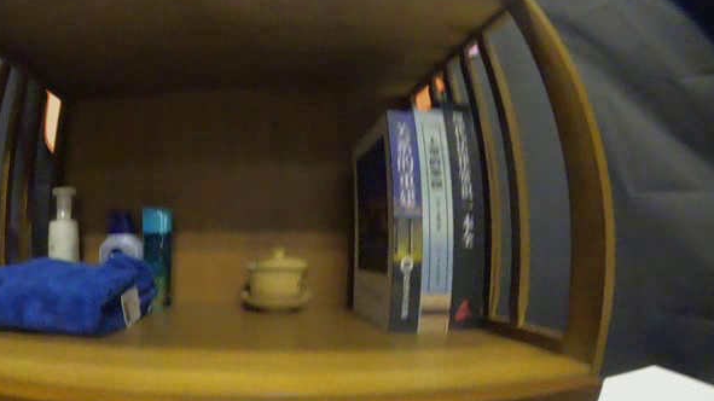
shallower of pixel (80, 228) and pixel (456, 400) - Pixel (456, 400)
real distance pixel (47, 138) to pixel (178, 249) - 28.7 cm
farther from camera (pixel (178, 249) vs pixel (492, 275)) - Pixel (178, 249)
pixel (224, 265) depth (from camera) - 52.0 cm
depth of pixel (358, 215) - 52.2 cm
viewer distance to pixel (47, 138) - 45.4 cm
